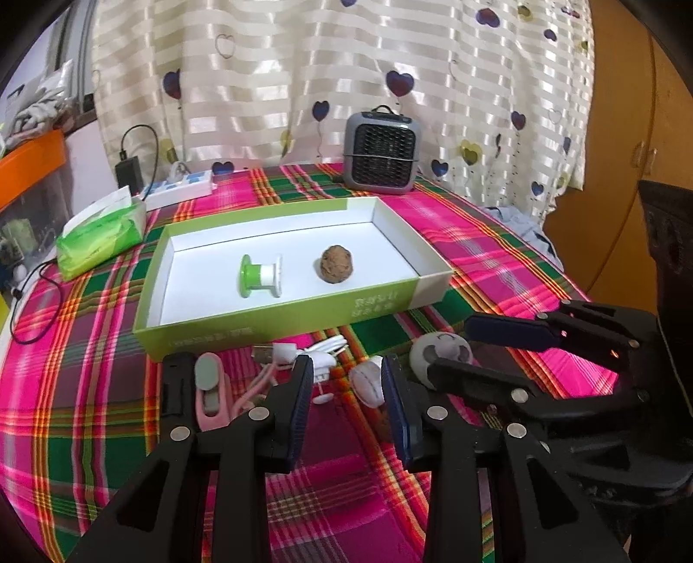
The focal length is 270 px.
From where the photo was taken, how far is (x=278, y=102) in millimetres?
397

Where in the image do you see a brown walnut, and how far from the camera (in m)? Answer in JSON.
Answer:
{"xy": [337, 271], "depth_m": 0.219}

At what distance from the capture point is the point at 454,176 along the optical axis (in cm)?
61.5

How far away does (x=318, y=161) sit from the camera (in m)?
0.53

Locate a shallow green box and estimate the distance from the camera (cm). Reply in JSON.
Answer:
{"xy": [277, 329], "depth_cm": 17.2}

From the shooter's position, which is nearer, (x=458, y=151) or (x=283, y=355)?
(x=283, y=355)

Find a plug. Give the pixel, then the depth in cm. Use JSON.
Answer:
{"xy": [322, 360], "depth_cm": 15.0}

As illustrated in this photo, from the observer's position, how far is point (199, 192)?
360 mm

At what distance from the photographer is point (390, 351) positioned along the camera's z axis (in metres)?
0.18

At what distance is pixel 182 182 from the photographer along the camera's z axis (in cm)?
35.9

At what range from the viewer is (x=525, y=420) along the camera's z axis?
73 mm

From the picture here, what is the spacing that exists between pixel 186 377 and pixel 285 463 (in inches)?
3.83

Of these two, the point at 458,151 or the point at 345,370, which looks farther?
the point at 458,151

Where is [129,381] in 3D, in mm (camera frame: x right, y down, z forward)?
(-155, 63, 136)

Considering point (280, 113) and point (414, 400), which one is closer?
point (414, 400)

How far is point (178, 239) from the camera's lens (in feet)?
0.78

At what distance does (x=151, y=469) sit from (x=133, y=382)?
0.13 meters

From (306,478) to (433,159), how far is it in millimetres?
663

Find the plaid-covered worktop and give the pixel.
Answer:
[78,390]

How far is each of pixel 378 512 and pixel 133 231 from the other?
353 millimetres

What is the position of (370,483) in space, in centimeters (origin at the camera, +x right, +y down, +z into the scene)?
(1.3, 10.0, 11.5)
